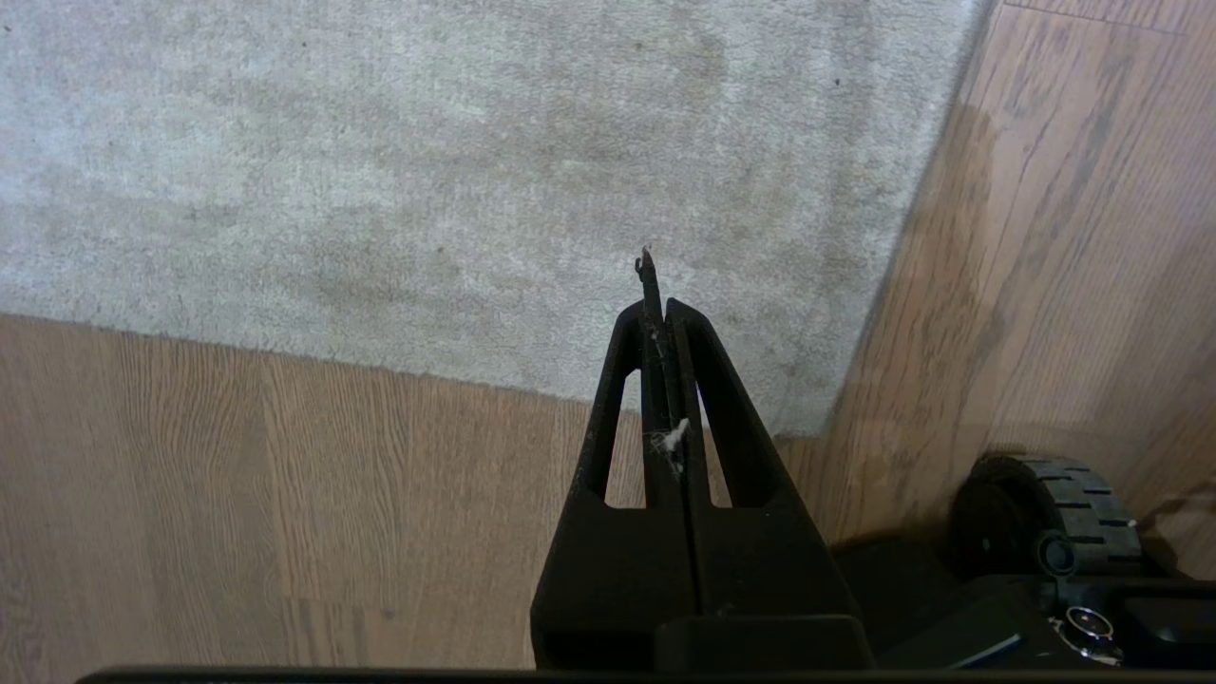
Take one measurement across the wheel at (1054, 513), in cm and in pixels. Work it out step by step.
True span ≈ 13.8 cm
Edges: (950, 515), (1127, 513)
Span in the image = √((1127 - 950)² + (515 - 513)²) = 177 px
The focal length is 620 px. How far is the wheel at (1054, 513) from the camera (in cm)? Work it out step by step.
Distance = focal length × true span / span in the image = 620 × 13.8 / 177 = 48.3 cm
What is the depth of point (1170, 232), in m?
0.460
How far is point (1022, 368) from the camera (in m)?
0.509
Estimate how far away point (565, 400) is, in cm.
52.9
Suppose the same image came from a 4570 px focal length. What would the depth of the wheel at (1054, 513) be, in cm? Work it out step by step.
Distance = focal length × true span / span in the image = 4570 × 13.8 / 177 = 356.3 cm
